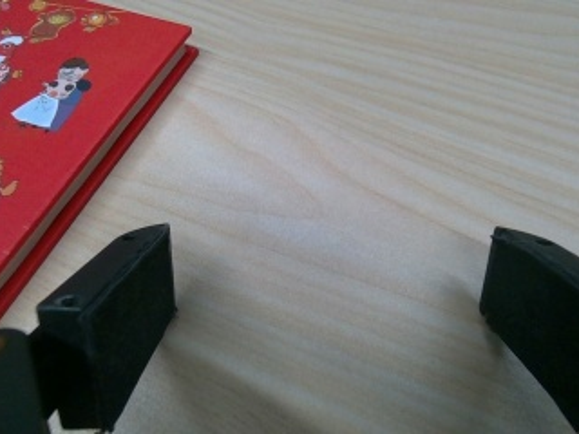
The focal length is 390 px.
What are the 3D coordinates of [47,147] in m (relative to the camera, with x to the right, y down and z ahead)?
(-0.069, -0.020, 0.112)

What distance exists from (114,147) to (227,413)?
0.085m

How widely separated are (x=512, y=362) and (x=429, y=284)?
0.085ft

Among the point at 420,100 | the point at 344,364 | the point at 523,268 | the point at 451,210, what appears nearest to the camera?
the point at 523,268

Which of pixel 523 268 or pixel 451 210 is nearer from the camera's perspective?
pixel 523 268

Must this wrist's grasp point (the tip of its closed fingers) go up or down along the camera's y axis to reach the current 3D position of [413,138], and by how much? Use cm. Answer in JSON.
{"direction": "up", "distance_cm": 3.2}

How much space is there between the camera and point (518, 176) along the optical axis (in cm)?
12.2

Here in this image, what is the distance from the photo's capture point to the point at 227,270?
10.6 centimetres

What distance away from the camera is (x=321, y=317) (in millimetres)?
100

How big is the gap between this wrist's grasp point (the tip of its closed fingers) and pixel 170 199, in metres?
0.046

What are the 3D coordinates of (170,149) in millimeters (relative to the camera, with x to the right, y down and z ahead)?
(-38, -22, 126)

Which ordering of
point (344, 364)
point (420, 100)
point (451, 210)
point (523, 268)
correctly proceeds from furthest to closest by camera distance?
point (420, 100)
point (451, 210)
point (344, 364)
point (523, 268)

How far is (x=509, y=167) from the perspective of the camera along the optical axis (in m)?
0.124

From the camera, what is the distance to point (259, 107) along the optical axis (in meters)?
0.135

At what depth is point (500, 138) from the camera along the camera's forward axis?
0.424 ft

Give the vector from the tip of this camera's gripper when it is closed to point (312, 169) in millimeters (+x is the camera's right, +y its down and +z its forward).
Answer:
(-2, -21, 10)

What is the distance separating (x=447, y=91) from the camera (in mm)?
140

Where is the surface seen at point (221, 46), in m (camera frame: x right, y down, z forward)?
(-0.026, -0.066, 0.151)

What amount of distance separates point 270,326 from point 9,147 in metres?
0.090

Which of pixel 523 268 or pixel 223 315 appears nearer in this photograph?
pixel 523 268

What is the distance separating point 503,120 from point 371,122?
45mm

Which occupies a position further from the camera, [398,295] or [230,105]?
[230,105]

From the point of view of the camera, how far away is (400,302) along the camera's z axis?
0.102 metres

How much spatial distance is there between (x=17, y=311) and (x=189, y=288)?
4.4cm

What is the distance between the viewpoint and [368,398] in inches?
3.58

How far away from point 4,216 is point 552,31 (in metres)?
0.201

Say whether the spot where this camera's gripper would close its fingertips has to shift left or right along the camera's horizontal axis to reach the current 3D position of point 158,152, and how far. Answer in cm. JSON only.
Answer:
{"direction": "left", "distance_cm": 5.1}
